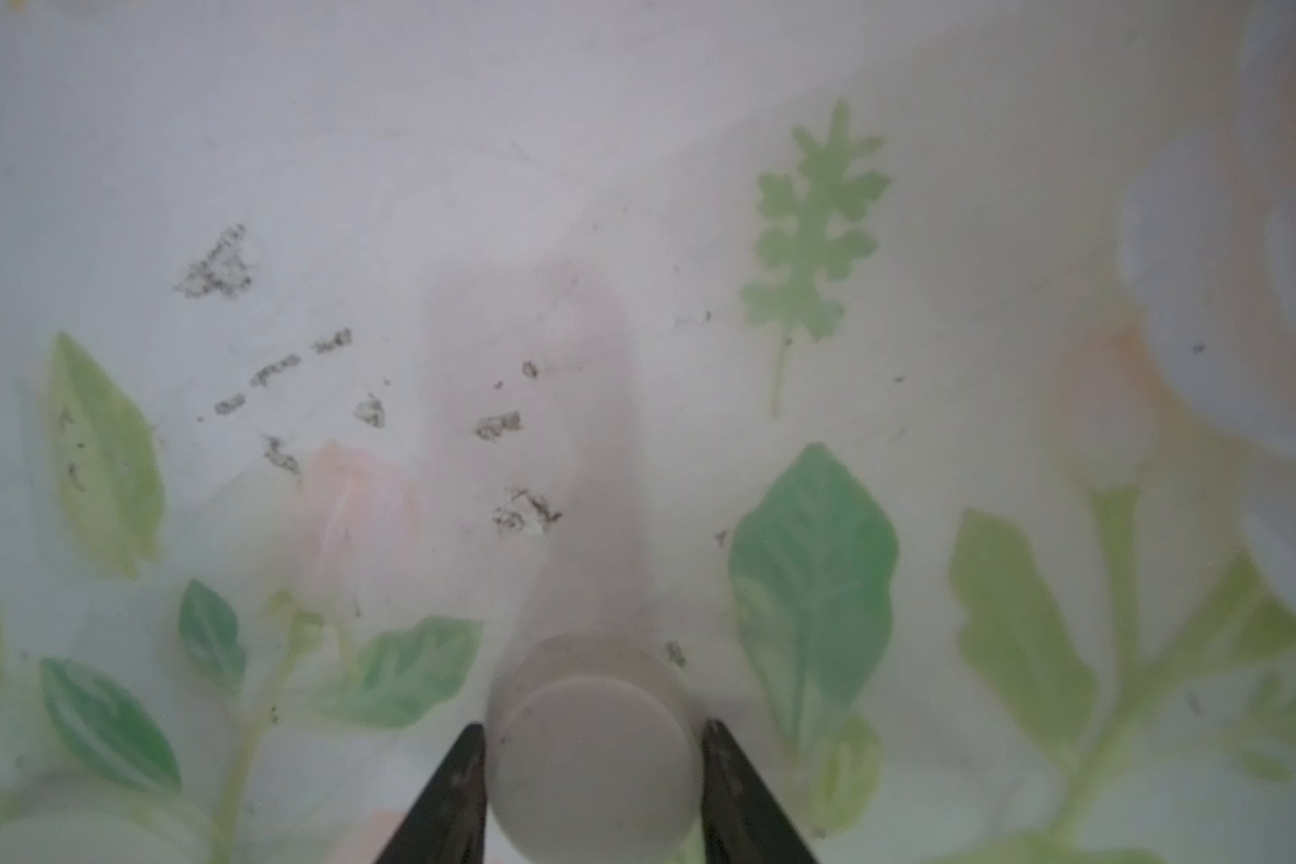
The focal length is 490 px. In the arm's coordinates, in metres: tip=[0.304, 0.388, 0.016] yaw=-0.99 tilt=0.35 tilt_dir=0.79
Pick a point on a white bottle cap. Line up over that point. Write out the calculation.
White bottle cap: pixel (590, 773)
Where the gripper would land: (596, 743)
Error right in the image ≈ -0.001 m
Error up in the image ≈ 0.003 m
Image right, in the arm's axes = (cos(yaw), sin(yaw)) = (cos(-0.99), sin(-0.99)) = (0.549, -0.836)
Image up, in the arm's axes = (-sin(yaw), cos(yaw)) = (0.836, 0.549)
Move = error right * image right + error up * image up = -0.001 * (0.549, -0.836) + 0.003 * (0.836, 0.549) = (0.002, 0.002) m
Target = tip + move = (0.304, 0.388) + (0.002, 0.002) = (0.306, 0.390) m
Distance to move = sqrt(0.002^2 + 0.002^2) = 0.003 m
Already lined up (within 0.02 m)? 0.003 < 0.02, so yes
